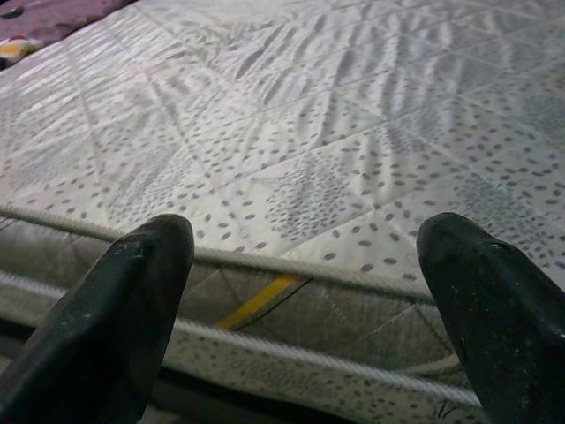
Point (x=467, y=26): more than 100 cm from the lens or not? No
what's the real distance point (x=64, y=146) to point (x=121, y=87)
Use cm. I get 15.2 cm.
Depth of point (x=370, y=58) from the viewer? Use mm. About 500 mm from the camera.
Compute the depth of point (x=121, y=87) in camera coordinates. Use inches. Looks like 20.8 in.
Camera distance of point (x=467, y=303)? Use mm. Close to 77 mm.
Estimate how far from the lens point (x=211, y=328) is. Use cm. The camera is 29.0 cm from point (x=211, y=328).
